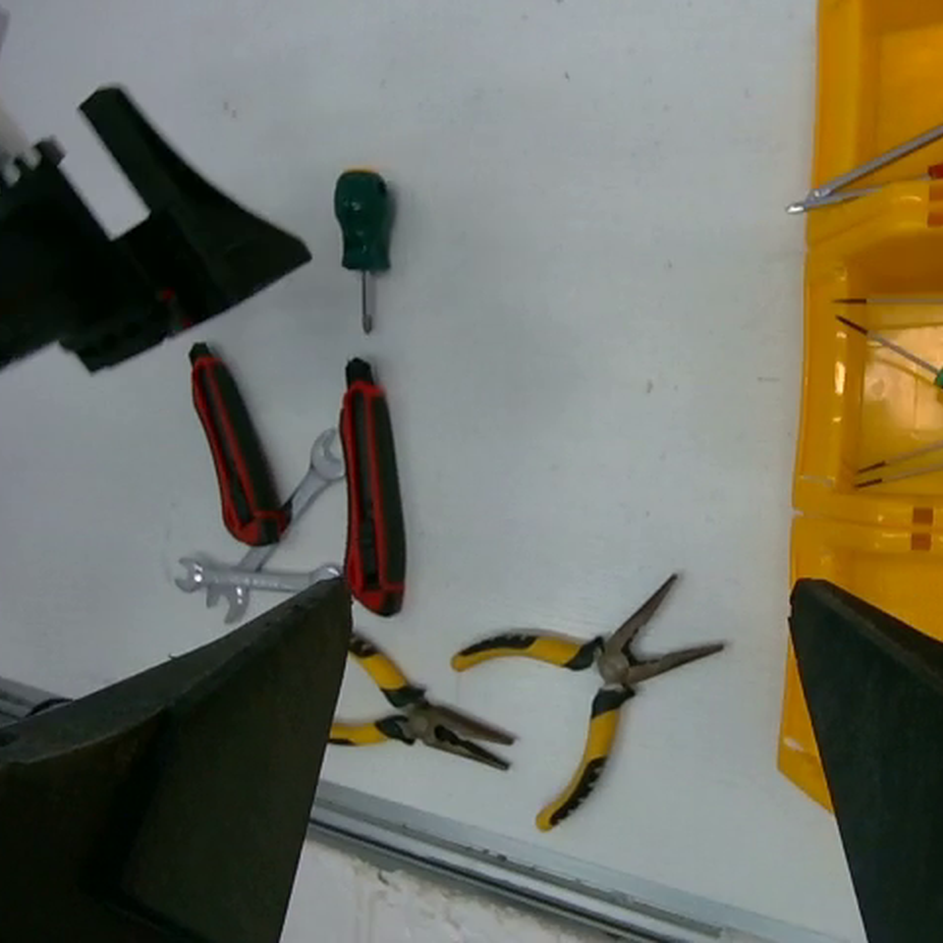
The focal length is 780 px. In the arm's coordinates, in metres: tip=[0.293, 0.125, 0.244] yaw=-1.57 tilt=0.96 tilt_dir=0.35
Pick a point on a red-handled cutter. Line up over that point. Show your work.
Red-handled cutter: at (234, 448)
Spot straight below the gripper: (785, 542)
Offset right in the image ≈ -0.364 m
Offset up in the image ≈ 0.056 m
Image right, in the arm's axes = (cos(yaw), sin(yaw)) = (cos(-1.57), sin(-1.57)) = (0.001, -1.000)
Image up, in the arm's axes = (-sin(yaw), cos(yaw)) = (1.000, 0.001)
Move = offset right × image right + offset up × image up = -0.364 × (0.001, -1.000) + 0.056 × (1.000, 0.001) = (0.056, 0.364) m
Goal = tip + move = (0.293, 0.125) + (0.056, 0.364) = (0.349, 0.489) m
Distance to move = √(0.056² + 0.364²) = 0.368 m
Lined up already (within 0.02 m)? 0.368 ≥ 0.02, so no
